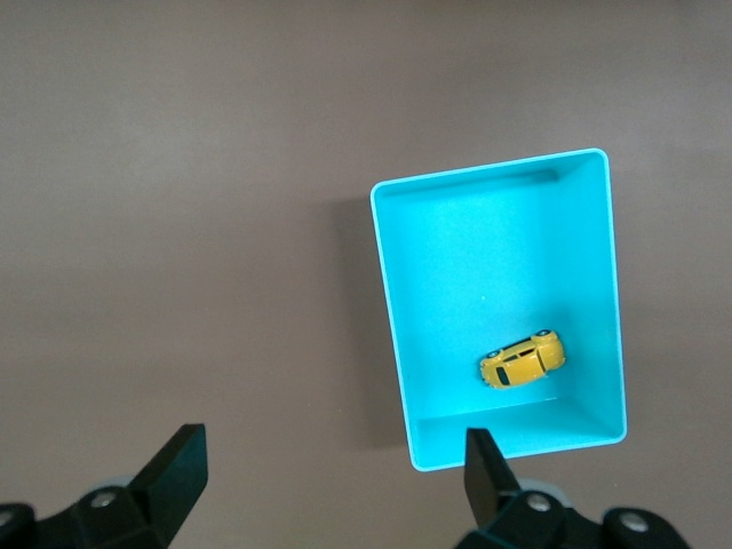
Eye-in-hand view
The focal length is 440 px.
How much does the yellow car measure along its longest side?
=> 0.105 meters.
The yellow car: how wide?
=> 0.049 meters.
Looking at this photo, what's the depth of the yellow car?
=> 0.539 meters.
